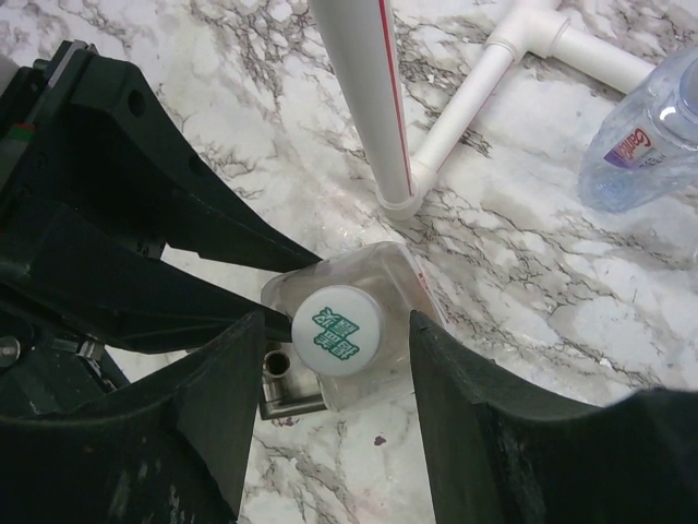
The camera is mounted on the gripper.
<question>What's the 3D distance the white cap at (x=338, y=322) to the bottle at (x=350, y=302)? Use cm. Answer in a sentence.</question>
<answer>It comes to 0.7 centimetres.</answer>
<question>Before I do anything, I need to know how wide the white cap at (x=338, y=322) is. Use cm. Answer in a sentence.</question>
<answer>I'd put it at 2.9 centimetres.</answer>
